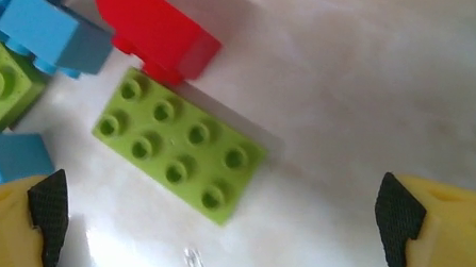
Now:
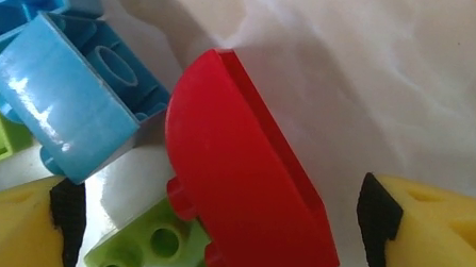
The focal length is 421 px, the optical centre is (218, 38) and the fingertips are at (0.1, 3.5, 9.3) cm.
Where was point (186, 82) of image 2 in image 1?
out of view
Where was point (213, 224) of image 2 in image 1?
[139, 41]
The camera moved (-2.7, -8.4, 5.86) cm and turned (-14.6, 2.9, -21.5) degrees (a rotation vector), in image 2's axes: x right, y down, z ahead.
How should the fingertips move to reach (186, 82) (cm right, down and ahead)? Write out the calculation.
Same point in image 1: out of view, so can't triangulate
Depth: about 8.2 cm
Right of the camera = (x - centre x) * depth / focal length = (186 - 218) * 8.2 / 421 = -0.6 cm
Down from the camera = (y - centre y) * depth / focal length = (82 - 38) * 8.2 / 421 = 0.9 cm
Offset = (right, down, depth) - fingertips = (-0.6, 0.9, 8.2) - (0.1, 3.5, 9.3) = (-0.7, -2.6, -1.1) cm
Is that point where the fingertips would close? no
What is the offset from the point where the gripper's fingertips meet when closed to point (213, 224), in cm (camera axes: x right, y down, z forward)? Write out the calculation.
Same point in image 1: (139, 41)
Lens distortion: small
Corrected for the turn = (139, 41) rotated by (14.6, -2.9, 21.5) degrees = (139, -102)
Parallax in y = -102 - 224 = -326 px
Pixels from centre = -102 - 38 = -140 px
Depth = (focal length * move down - pixels from centre * move ahead) / parallax = (421 * (-8.4) - (-140) * 5.86) / (-326) = (-3536.4 - (-820.4)) / (-326) = -2716 / (-326) = 8.3 cm
Right of the camera = (x - centre x) * depth / focal length = (213 - 218) * 8.3 / 421 = -0.1 cm
Down from the camera = (y - centre y) * depth / focal length = (224 - 38) * 8.3 / 421 = 3.7 cm
Offset = (right, down, depth) - fingertips = (-0.1, 3.7, 8.3) - (0.1, 3.5, 9.3) = (-0.2, 0.2, -1.0) cm
Is that point where the fingertips would close? yes
